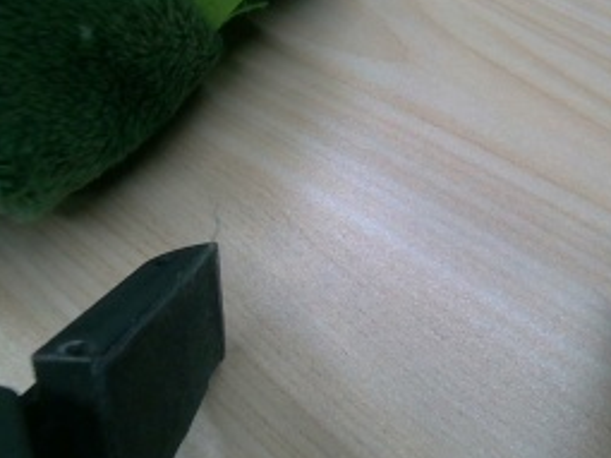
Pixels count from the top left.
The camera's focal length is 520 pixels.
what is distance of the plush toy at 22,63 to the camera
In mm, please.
about 98 mm

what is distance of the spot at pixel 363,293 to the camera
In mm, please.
about 106 mm

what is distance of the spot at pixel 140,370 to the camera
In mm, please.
about 65 mm

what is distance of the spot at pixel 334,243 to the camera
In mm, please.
about 113 mm

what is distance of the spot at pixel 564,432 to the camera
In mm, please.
about 88 mm

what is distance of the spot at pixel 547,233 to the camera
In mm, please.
about 107 mm

